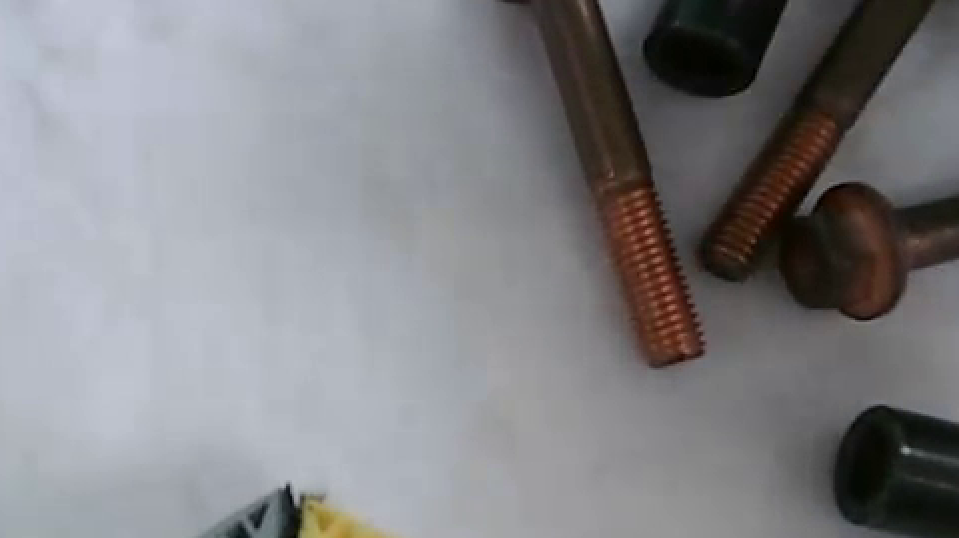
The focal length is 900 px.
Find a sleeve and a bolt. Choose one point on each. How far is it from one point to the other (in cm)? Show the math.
Sleeve: pixel (919, 473), depth ≈ 12.4 cm
Bolt: pixel (599, 129), depth ≈ 14.1 cm
Difference in the image plane ≈ 6.5 cm
Depth difference = 14.1 − 12.4 = 1.7 cm
Distance = √(difference in the image plane² + depth difference²) = √(6.5² + 1.7²) = 6.7 cm
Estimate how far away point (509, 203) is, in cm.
15.0
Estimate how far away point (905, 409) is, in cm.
14.0
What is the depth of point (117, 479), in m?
0.147
